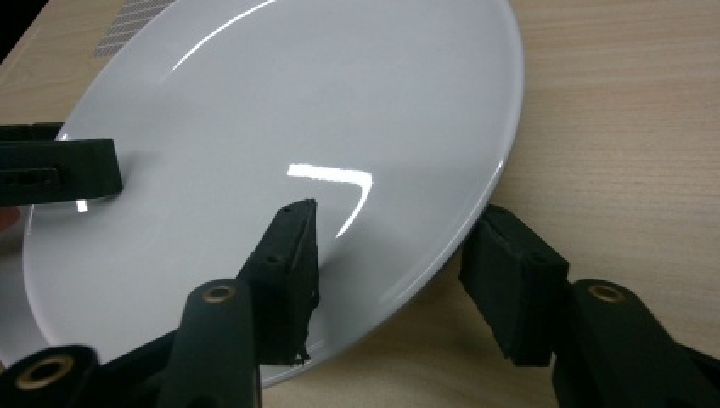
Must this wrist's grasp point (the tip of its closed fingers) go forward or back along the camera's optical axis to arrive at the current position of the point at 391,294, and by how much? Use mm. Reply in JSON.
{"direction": "back", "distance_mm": 26}

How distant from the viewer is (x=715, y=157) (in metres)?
0.112

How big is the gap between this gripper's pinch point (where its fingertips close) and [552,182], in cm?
6.1

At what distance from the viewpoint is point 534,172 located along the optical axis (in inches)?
5.16

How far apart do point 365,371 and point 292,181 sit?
0.069 meters

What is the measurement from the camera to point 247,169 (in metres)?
0.147

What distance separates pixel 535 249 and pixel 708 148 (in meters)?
0.089

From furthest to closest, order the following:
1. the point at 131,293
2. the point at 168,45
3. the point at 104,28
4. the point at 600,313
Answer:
the point at 104,28 → the point at 168,45 → the point at 131,293 → the point at 600,313

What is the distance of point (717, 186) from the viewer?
108 millimetres

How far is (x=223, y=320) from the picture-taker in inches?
2.38

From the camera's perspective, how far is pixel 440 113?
106mm

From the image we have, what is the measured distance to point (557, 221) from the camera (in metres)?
0.121

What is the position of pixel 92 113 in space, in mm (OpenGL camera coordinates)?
(-128, 43, -176)

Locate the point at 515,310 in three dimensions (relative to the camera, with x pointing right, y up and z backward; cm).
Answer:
(3.0, -2.0, -7.0)

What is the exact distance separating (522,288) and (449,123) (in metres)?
0.050

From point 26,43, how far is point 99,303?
1.483ft

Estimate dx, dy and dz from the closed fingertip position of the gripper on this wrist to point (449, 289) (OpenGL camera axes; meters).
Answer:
(0.021, -0.022, -0.012)

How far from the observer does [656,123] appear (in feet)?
0.401

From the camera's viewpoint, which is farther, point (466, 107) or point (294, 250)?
point (466, 107)

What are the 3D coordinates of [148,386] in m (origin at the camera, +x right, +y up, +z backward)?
(-0.035, -0.030, -0.061)

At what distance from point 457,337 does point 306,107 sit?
0.337 ft

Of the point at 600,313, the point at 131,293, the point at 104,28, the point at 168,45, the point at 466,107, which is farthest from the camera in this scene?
the point at 104,28

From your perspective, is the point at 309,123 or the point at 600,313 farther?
the point at 309,123

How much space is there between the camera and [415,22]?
13.5cm

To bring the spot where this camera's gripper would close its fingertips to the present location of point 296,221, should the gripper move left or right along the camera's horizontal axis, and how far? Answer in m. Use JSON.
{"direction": "left", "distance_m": 0.023}

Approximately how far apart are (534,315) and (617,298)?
0.014 m

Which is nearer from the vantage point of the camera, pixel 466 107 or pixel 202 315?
pixel 202 315
